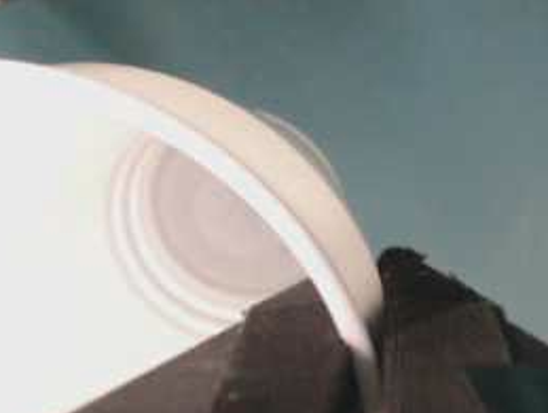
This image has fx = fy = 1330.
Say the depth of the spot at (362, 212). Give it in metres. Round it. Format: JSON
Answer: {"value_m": 0.36}
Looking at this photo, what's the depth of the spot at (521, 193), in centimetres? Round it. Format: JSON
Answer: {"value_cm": 35}
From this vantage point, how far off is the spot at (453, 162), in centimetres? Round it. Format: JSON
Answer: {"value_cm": 36}
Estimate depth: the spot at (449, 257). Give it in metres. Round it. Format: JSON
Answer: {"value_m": 0.36}
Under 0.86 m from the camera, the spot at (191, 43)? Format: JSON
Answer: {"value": true}
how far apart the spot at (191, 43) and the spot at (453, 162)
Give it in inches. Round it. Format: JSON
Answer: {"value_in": 3}
